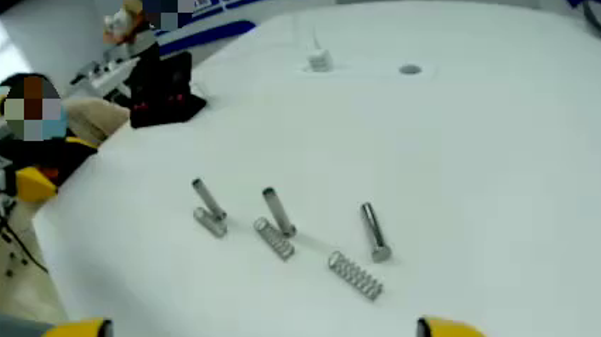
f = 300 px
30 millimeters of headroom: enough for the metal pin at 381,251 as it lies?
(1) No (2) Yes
2
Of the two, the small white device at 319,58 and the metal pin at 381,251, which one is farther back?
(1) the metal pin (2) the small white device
2
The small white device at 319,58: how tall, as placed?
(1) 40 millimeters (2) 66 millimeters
1
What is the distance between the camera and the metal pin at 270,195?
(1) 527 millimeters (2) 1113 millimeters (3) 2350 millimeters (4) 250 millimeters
4
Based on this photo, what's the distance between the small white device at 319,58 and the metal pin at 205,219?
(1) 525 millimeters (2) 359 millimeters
2
